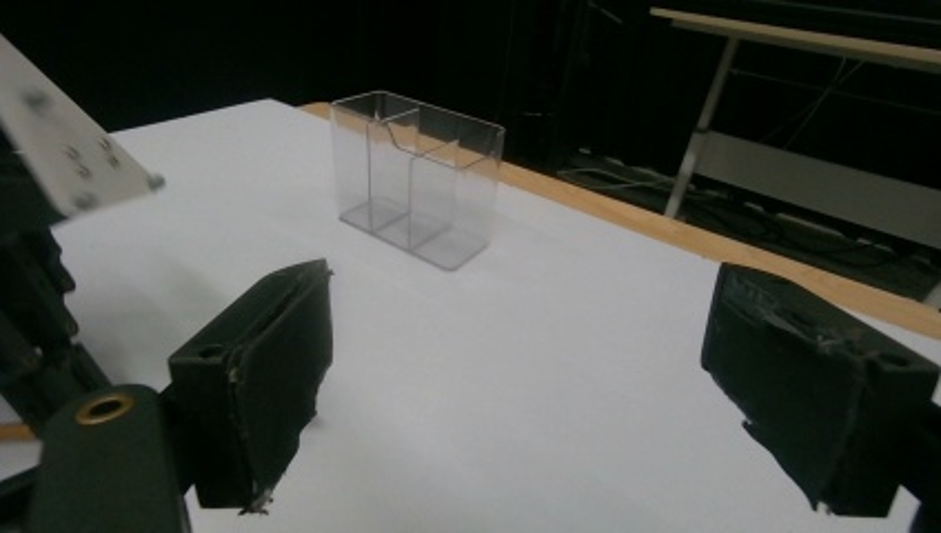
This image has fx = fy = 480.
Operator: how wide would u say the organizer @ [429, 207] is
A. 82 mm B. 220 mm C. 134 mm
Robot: C
